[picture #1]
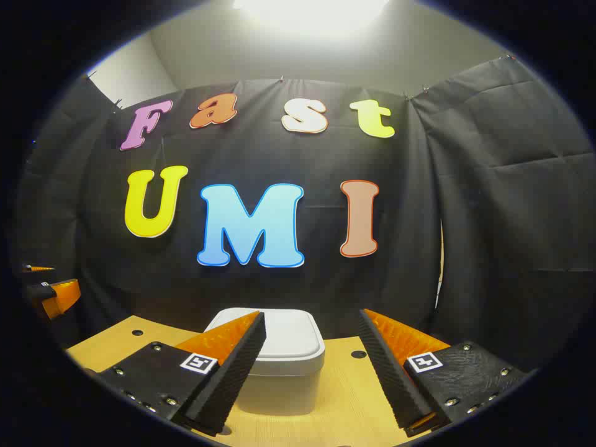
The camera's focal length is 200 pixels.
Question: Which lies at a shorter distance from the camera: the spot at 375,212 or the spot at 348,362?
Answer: the spot at 348,362

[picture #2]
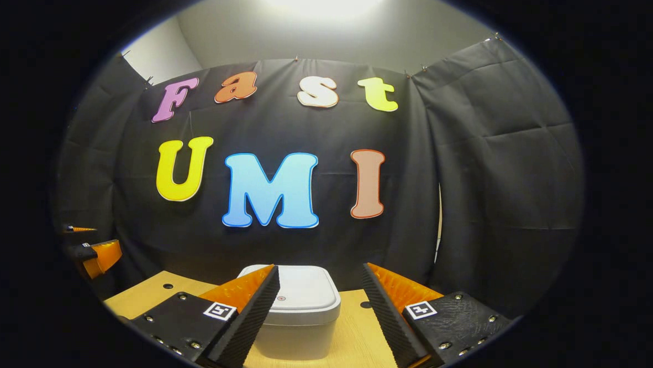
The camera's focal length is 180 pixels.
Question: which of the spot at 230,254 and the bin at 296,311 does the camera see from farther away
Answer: the spot at 230,254

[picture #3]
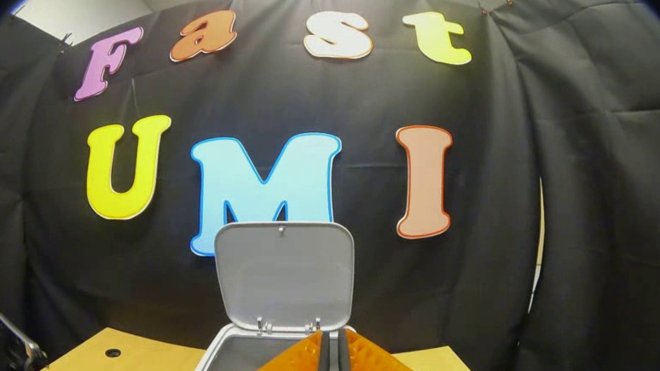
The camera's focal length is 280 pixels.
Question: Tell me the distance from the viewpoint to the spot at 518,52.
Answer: around 23.3 inches

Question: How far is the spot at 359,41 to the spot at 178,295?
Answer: around 35.6 inches

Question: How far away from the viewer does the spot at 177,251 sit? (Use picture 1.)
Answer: around 23.4 inches

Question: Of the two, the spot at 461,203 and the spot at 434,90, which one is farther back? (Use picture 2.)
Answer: the spot at 434,90

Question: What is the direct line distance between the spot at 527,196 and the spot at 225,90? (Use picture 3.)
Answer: around 32.0 inches

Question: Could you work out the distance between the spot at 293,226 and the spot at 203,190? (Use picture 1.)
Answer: around 13.2 inches

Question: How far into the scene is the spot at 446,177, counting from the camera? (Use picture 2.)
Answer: around 24.0 inches

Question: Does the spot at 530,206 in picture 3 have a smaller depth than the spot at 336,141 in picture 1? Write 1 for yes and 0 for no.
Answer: 1

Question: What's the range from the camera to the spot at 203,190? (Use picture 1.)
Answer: around 23.9 inches

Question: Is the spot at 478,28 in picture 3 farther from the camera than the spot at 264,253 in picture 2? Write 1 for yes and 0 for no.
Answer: 1

